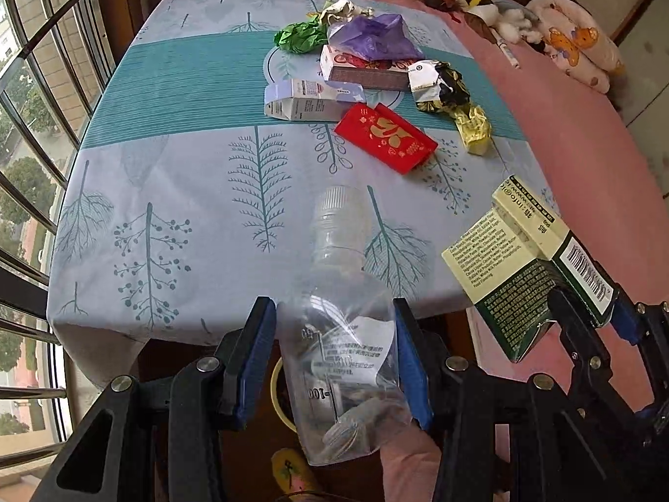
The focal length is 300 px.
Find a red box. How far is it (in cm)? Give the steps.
Pixel: (381, 132)
Opposite edges: (347, 111), (425, 159)
Size in the image = √((425 - 347)² + (159 - 111)²) = 92 px
Real size ≈ 9.7 cm
Depth = focal length · real size / size in the image = 300 · 9.7 / 92 = 31.6 cm
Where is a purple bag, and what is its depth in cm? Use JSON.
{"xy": [381, 37], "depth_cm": 36.5}
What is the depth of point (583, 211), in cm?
61.3
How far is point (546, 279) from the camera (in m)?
0.14
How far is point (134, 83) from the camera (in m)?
0.33
